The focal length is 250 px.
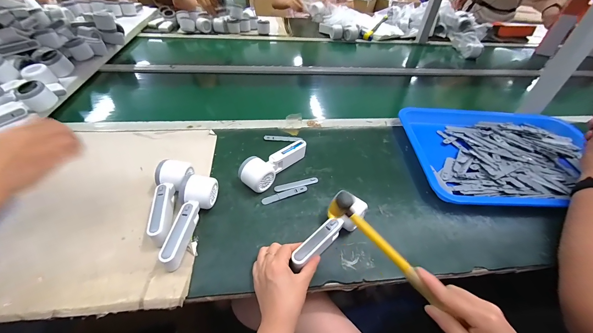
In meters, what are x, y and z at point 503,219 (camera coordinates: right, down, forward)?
(0.403, 0.102, 0.493)

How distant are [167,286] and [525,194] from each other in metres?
0.69

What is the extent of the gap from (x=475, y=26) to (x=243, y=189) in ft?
5.08

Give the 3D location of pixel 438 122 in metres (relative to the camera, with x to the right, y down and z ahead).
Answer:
(0.398, -0.123, 0.711)

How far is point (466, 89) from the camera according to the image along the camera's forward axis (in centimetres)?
142.5

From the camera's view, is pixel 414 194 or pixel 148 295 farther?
pixel 414 194

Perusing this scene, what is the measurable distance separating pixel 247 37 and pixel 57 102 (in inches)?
33.52

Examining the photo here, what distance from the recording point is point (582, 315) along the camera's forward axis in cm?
36.5

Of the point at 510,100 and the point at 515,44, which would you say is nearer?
the point at 510,100

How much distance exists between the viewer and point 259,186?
1.613 ft

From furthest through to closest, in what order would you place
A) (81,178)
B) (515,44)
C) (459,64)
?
(515,44), (459,64), (81,178)

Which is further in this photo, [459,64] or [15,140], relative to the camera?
[459,64]

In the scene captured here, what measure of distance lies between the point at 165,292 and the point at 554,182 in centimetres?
77.3

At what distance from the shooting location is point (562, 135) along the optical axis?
2.238 ft

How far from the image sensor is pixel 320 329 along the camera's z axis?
415mm

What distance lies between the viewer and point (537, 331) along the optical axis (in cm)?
47.6

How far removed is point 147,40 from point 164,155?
85.1 cm

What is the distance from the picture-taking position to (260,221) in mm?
468

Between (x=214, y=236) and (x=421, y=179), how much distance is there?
44.9cm

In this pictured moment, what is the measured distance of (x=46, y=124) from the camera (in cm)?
39.0

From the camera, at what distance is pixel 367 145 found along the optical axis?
0.65m

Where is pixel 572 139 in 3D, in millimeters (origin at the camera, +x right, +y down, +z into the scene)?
(728, -70, 668)

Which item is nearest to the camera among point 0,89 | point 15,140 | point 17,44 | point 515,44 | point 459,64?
point 15,140
